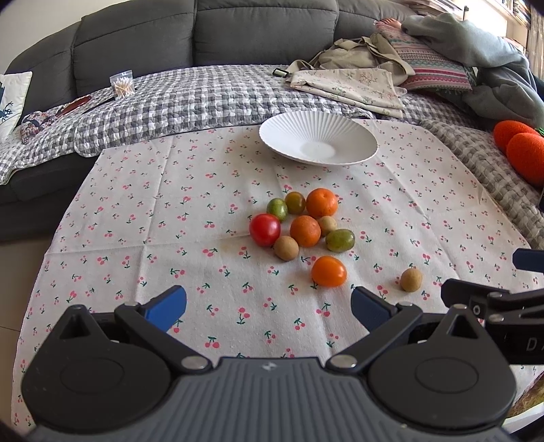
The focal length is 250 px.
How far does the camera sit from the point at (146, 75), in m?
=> 0.773
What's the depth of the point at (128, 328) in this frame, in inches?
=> 2.9
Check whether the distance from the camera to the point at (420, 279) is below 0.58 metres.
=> yes
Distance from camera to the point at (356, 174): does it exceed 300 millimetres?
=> yes
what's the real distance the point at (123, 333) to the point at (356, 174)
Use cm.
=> 40.0
